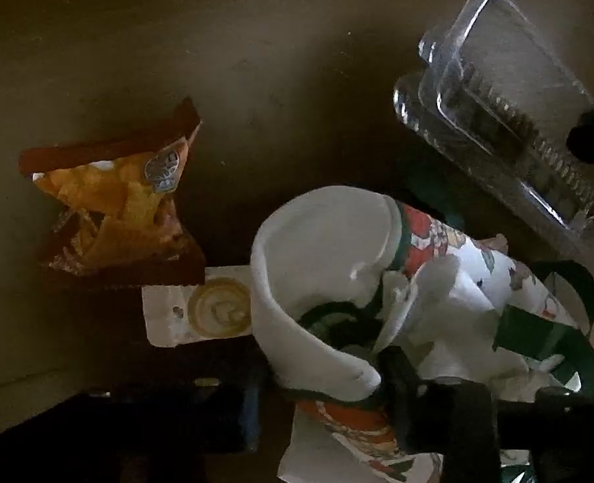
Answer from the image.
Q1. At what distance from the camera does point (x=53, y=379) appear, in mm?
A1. The depth of point (x=53, y=379) is 163 mm.

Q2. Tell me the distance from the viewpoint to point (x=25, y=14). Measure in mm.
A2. Point (x=25, y=14) has a depth from the camera of 136 mm.

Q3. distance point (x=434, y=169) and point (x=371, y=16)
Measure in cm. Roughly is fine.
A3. The Euclidean distance from point (x=434, y=169) to point (x=371, y=16) measures 7 cm.

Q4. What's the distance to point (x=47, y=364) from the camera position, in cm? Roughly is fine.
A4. The estimated depth of point (x=47, y=364) from the camera is 16 cm.

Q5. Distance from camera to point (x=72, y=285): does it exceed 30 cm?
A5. no

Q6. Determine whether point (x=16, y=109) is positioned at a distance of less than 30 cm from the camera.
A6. yes

